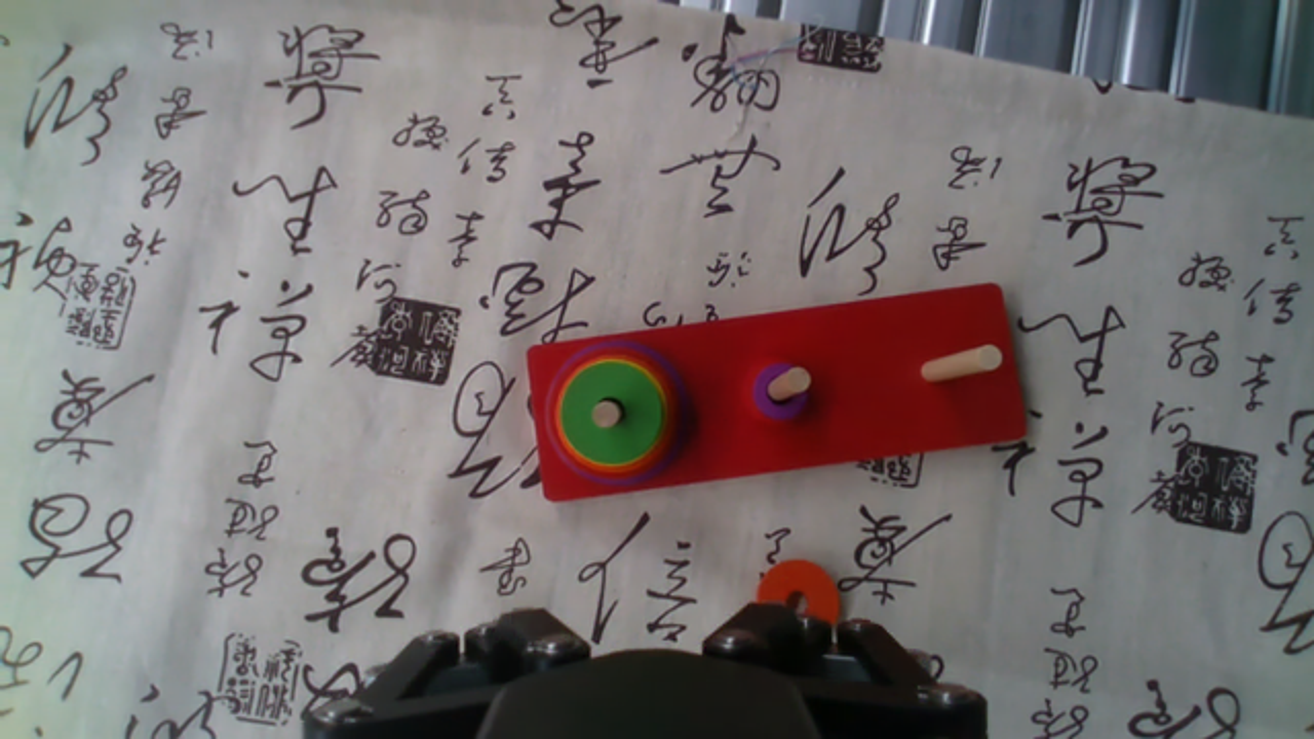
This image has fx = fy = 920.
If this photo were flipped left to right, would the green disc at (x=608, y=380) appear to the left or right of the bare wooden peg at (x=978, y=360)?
right
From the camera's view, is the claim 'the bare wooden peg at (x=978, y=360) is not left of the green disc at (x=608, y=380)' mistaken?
no
